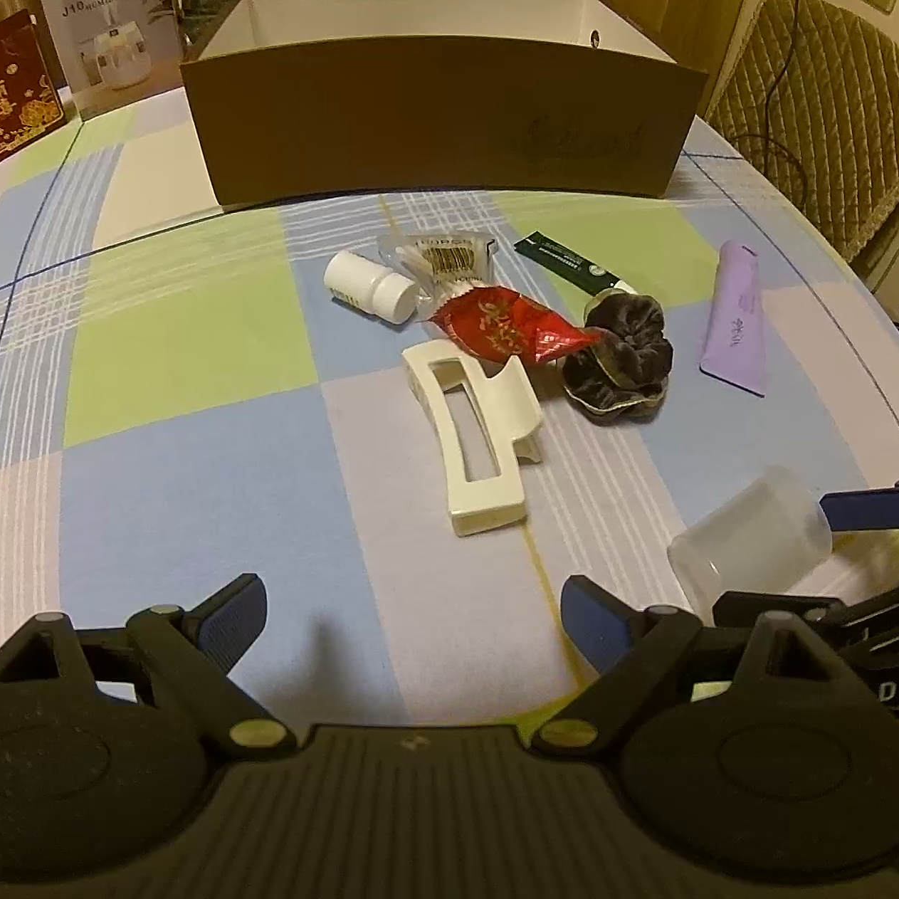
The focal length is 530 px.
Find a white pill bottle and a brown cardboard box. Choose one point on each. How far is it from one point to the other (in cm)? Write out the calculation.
White pill bottle: pixel (369, 285), depth ~ 26.1 cm
Brown cardboard box: pixel (440, 125), depth ~ 29.0 cm
Gap in the image plane ~ 12.8 cm
Depth gap = 29.0 - 26.1 = 2.9 cm
Distance = sqrt(gap in the image plane**2 + depth gap**2) = sqrt(12.8**2 + 2.9**2) = 13.1 cm
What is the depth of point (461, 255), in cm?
26.2
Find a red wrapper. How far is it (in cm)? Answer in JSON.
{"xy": [507, 324], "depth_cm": 21.3}
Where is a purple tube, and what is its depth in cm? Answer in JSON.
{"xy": [735, 317], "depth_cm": 26.5}
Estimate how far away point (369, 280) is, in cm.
26.1
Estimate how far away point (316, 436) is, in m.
0.244
